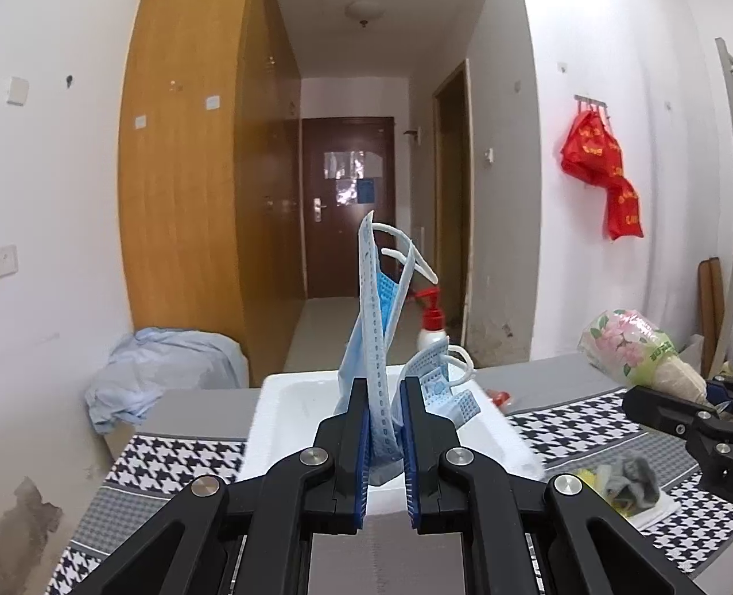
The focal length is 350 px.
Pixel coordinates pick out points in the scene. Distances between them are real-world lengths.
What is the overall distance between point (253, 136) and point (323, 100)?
236.5 cm

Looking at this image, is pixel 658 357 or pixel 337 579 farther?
pixel 337 579

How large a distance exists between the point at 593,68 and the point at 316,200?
3.08m

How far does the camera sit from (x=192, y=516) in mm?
54

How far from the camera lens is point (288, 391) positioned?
0.29 m

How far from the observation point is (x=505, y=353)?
173.6 centimetres

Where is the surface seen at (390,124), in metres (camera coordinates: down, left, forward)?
(-1.930, -0.246, 3.615)

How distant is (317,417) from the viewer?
1.014 feet

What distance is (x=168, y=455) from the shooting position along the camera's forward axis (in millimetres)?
404

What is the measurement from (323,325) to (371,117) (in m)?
2.33

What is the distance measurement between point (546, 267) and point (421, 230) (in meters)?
2.16

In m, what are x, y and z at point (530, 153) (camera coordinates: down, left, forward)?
(-0.636, -0.716, 1.343)

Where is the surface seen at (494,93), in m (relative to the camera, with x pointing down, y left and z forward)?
(-1.102, -0.676, 1.582)

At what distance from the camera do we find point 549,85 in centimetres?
117.8

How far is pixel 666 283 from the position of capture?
147.4 centimetres

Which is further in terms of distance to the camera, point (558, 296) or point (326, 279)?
point (326, 279)

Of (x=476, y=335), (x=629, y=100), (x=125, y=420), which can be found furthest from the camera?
(x=476, y=335)

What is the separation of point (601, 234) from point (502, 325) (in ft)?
2.35

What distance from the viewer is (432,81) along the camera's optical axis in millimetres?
2612

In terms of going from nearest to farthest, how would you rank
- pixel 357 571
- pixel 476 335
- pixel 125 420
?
pixel 357 571
pixel 125 420
pixel 476 335

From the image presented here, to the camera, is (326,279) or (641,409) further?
(326,279)

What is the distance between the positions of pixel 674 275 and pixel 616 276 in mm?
551

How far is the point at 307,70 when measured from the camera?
3186mm
